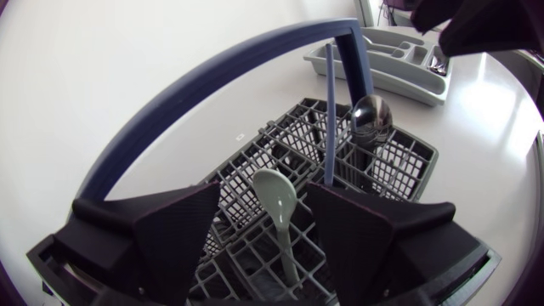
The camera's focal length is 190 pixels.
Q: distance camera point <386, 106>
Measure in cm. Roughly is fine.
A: 11 cm
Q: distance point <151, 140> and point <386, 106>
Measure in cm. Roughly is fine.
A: 13 cm
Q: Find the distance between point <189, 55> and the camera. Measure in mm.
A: 534 mm
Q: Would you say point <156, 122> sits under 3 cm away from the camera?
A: no
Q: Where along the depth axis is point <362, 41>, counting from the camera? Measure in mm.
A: 95 mm
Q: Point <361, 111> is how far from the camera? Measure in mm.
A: 116 mm
